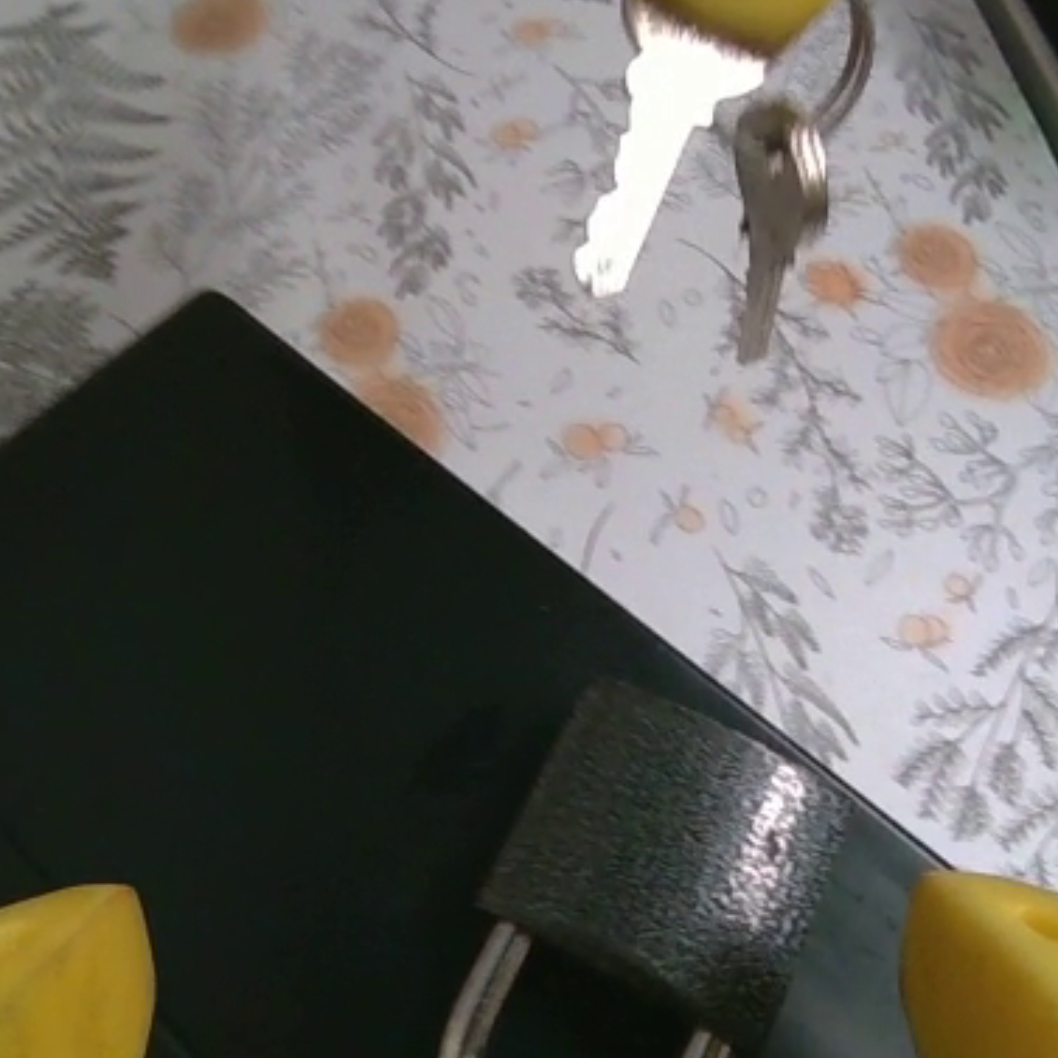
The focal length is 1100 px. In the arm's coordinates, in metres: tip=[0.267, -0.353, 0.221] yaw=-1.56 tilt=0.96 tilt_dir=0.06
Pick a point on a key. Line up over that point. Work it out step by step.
Key: pixel (683, 71)
Spot straight below the gripper: (533, 950)
Error right in the picture ≈ 0.018 m
Error up in the picture ≈ 0.073 m
Picture right, in the arm's axes = (cos(yaw), sin(yaw)) = (cos(-1.56), sin(-1.56)) = (0.011, -1.000)
Picture up, in the arm's axes = (-sin(yaw), cos(yaw)) = (1.000, 0.011)
Move = error right * picture right + error up * picture up = 0.018 * (0.011, -1.000) + 0.073 * (1.000, 0.011) = (0.073, -0.017) m
New position = tip + move = (0.267, -0.353) + (0.073, -0.017) = (0.340, -0.370) m
Distance to move = sqrt(0.073^2 + (-0.017)^2) = 0.075 m
Lined up before moving (within 0.02 m)? 0.075 >= 0.02, so no
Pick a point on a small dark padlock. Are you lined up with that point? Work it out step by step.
Small dark padlock: pixel (672, 848)
Spot straight below the gripper: (533, 950)
Error right in the picture ≈ 0.014 m
Error up in the picture ≈ 0.009 m
Picture right, in the arm's axes = (cos(yaw), sin(yaw)) = (cos(-1.56), sin(-1.56)) = (0.011, -1.000)
Picture up, in the arm's axes = (-sin(yaw), cos(yaw)) = (1.000, 0.011)
Move = error right * picture right + error up * picture up = 0.014 * (0.011, -1.000) + 0.009 * (1.000, 0.011) = (0.009, -0.014) m
New position = tip + move = (0.267, -0.353) + (0.009, -0.014) = (0.276, -0.367) m
Distance to move = sqrt(0.009^2 + (-0.014)^2) = 0.017 m
Lined up (within 0.02 m)? 0.017 < 0.02, so yes
